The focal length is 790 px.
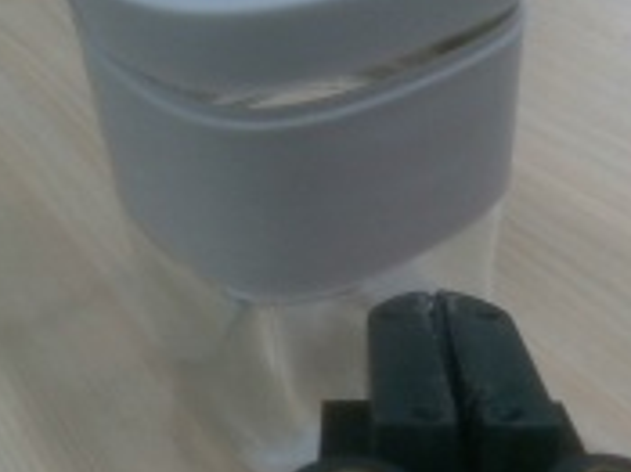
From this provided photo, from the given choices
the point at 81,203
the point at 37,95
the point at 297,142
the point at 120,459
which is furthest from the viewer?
the point at 37,95

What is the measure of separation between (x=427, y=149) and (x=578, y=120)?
0.634ft

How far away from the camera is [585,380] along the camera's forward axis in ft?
0.68

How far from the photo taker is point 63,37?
1.250 ft

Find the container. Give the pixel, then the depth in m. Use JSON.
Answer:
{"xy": [293, 106], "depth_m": 0.122}

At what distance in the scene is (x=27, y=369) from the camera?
0.724 feet

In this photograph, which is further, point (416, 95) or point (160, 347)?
point (160, 347)

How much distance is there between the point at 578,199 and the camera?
267mm

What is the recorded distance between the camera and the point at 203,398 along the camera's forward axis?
20.7 cm

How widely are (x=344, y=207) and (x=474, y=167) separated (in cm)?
2.9

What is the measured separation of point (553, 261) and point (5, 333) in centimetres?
16.7

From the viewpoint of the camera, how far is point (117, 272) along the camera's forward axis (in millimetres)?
251

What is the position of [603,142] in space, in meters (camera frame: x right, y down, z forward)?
(0.109, -0.035, 0.293)

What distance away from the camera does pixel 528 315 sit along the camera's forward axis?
0.742 ft

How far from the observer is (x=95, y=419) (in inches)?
8.09

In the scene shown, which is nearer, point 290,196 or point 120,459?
point 290,196

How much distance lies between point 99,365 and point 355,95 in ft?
0.43

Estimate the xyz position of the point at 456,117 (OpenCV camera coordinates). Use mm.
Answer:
(24, -20, 135)
